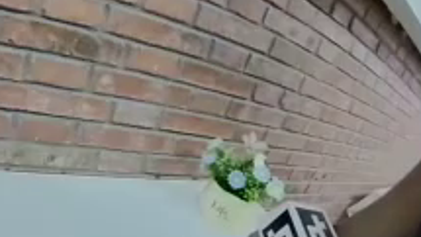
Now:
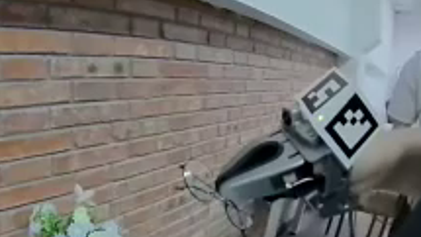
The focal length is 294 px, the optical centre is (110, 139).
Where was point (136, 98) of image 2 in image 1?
[310, 76]
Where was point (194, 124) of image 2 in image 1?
[337, 122]
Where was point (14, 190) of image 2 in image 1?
[190, 117]
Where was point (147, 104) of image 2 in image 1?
[315, 86]
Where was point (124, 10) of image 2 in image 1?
out of view
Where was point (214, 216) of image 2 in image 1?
hidden
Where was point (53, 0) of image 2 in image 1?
out of view
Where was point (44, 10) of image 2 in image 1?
out of view
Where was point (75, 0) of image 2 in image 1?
out of view
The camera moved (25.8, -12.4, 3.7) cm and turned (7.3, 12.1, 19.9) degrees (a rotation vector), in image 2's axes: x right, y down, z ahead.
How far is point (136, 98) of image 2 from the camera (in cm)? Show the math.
In image 1: (310, 76)
Lens distortion: too large to triangulate
Estimated depth ≈ 84.9 cm
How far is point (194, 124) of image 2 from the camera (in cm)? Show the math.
In image 1: (337, 122)
Lens distortion: too large to triangulate
Estimated depth ≈ 104.8 cm
